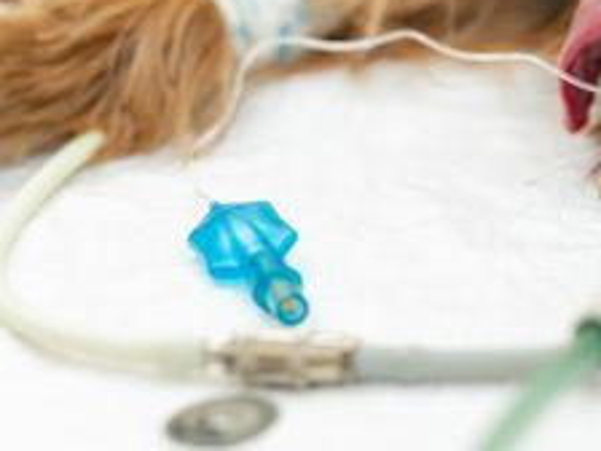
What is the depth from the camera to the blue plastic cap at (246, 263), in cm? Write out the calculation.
Edges: (266, 200), (266, 315)
Actual size across the line of sight ~ 2.3 cm
Size in the image = 315 - 200 = 115 px
Focal length ~ 4130 px
Depth = focal length * actual size / size in the image = 4130 * 2.3 / 115 = 82.6 cm
